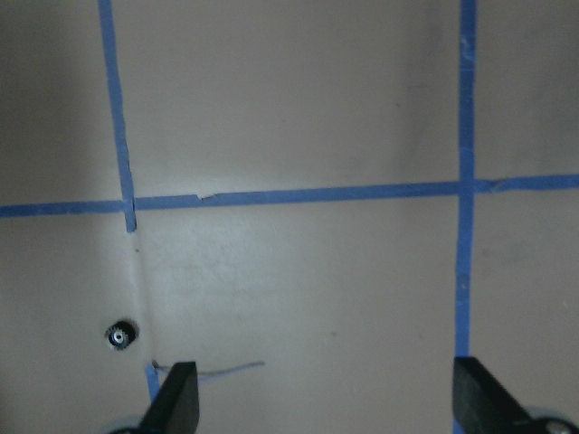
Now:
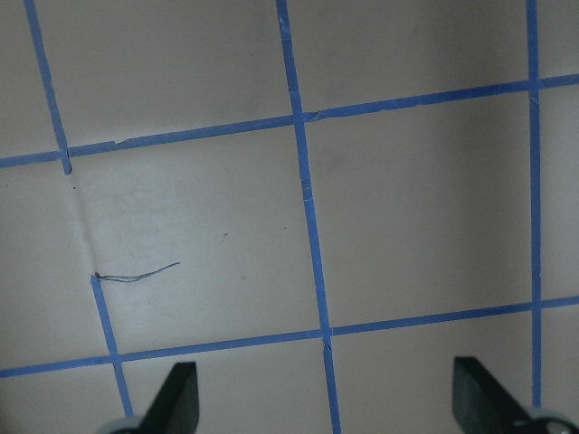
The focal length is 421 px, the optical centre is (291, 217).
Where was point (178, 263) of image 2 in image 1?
[262, 363]
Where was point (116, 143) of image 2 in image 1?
[199, 197]
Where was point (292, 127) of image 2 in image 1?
[455, 198]
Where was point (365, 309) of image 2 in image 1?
out of view
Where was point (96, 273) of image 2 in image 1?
[153, 361]
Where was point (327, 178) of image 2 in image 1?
[495, 276]
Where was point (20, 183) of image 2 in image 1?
[68, 236]
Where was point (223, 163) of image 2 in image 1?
[344, 238]
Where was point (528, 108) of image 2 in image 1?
out of view
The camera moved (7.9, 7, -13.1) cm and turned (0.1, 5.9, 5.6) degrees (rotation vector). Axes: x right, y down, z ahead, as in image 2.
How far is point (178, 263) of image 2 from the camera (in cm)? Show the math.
Same point in image 1: (262, 363)
Lens distortion: small
Corrected for the turn = (262, 363) rotated by (-0.1, -5.9, -5.6) degrees = (233, 370)
Parallax in y = 370 - 263 = 107 px
Pixels from centre = 370 - 217 = 153 px
Depth = (focal length * move down - pixels from centre * move ahead) / parallax = (421 * 7 - 153 * (-13.1)) / 107 = (2947 - (-2004.3)) / 107 = 4951.3 / 107 = 46.3 cm
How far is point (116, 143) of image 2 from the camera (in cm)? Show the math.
Same point in image 1: (199, 197)
Lens distortion: small
Corrected for the turn = (199, 197) rotated by (-0.1, -5.9, -5.6) degrees = (151, 209)
Parallax in y = 209 - 143 = 66 px
Pixels from centre = 209 - 217 = -8 px
Depth = (focal length * move down - pixels from centre * move ahead) / parallax = (421 * 7 - (-8) * (-13.1)) / 66 = (2947 - 104.8) / 66 = 2842.2 / 66 = 43.1 cm
